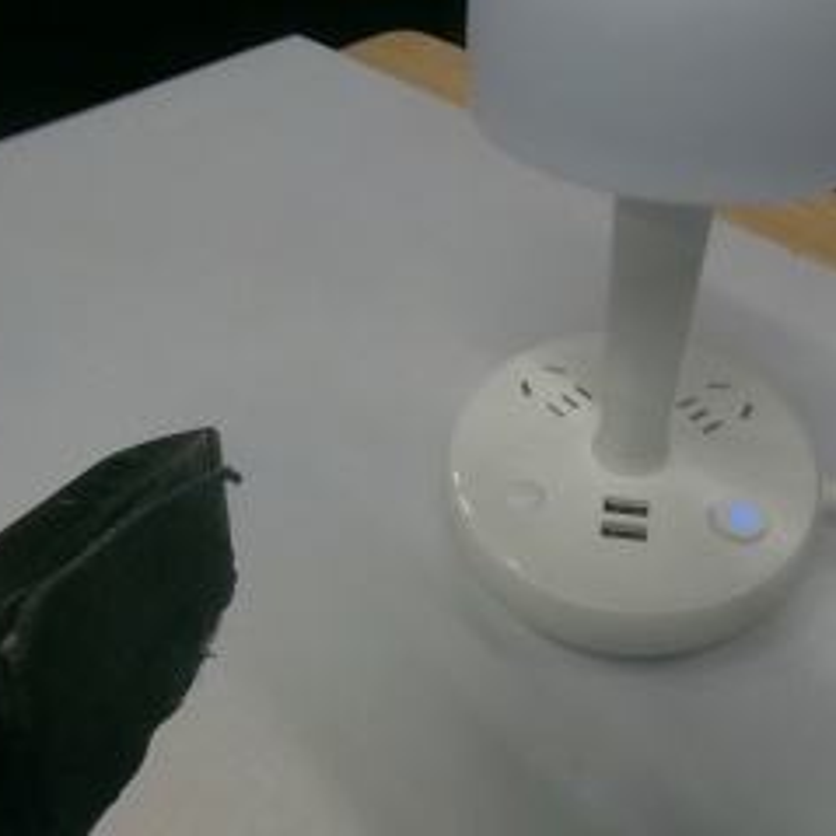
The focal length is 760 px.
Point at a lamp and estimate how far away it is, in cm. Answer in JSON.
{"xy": [631, 407], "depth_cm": 21.2}
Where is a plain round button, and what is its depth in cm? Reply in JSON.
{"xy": [526, 494], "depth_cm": 22.6}
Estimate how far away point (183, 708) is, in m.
0.212
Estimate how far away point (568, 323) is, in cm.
32.3
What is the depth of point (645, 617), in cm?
20.1
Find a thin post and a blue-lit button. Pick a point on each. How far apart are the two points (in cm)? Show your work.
Thin post: pixel (648, 330), depth ≈ 19.3 cm
Blue-lit button: pixel (736, 519), depth ≈ 21.7 cm
Gap across the image ≈ 5.9 cm
Depth gap = 21.7 - 19.3 = 2.4 cm
Straight-line distance = √(gap across the image² + depth gap²) = √(5.9² + 2.4²) = 6.4 cm
